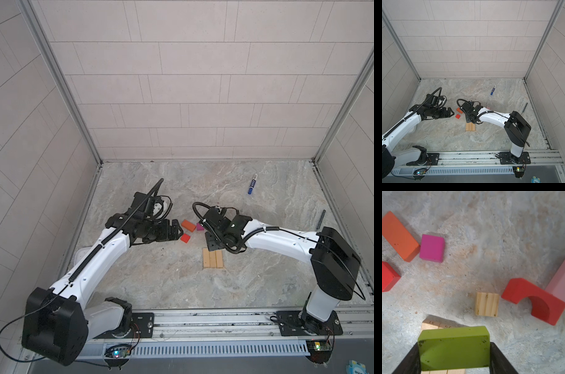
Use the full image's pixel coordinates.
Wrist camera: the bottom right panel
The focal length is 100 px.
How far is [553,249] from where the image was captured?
0.171m

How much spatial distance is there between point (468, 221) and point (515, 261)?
8.7 cm

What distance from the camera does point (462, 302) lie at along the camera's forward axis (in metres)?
0.154

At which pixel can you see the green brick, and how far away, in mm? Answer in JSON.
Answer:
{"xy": [453, 347], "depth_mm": 82}

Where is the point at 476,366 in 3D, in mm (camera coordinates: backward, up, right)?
(-87, -69, 2)

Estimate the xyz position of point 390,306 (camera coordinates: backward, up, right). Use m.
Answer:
(-0.140, -0.035, -0.131)

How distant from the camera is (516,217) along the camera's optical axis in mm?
165

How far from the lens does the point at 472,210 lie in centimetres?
15.7

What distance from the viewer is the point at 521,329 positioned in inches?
6.50

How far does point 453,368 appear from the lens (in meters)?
0.083

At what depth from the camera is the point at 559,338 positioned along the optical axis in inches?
6.78

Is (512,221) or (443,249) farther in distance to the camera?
(512,221)

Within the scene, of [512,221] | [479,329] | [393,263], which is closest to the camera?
[479,329]

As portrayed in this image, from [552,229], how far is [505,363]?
17.9cm

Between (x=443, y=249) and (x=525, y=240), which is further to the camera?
(x=525, y=240)

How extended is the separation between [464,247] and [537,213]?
0.110 m

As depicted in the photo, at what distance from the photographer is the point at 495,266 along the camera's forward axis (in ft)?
0.527

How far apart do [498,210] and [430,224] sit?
0.100 metres
